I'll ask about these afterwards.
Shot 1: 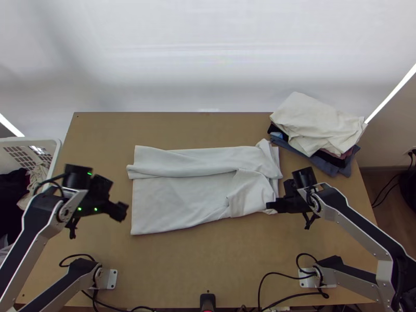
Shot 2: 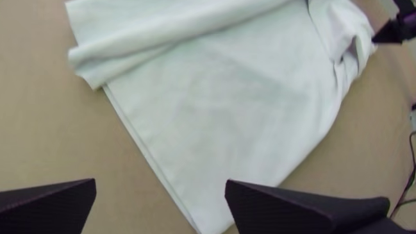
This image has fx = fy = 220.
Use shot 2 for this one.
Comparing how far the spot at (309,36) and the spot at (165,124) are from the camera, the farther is the spot at (309,36).
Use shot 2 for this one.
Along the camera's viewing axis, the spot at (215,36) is 0.288m out.
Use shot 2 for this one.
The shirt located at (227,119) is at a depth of 0.262m.
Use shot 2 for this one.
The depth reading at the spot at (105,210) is 0.205m.
